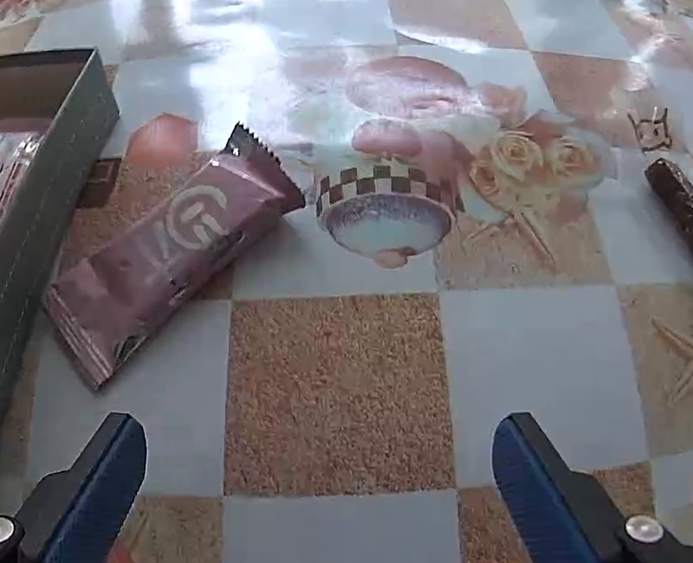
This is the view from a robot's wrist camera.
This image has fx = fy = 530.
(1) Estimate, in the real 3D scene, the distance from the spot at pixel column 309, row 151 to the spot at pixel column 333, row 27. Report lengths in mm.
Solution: around 80 mm
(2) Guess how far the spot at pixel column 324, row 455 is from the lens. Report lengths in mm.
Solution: around 143 mm
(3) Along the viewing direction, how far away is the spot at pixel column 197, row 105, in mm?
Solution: around 205 mm
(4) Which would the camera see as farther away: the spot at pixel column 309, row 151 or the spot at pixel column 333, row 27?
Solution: the spot at pixel column 333, row 27
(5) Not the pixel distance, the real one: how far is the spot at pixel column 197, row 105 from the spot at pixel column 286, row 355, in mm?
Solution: around 115 mm
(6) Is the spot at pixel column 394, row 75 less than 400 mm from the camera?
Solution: yes
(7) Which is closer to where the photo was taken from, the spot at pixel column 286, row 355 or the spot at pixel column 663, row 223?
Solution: the spot at pixel column 286, row 355
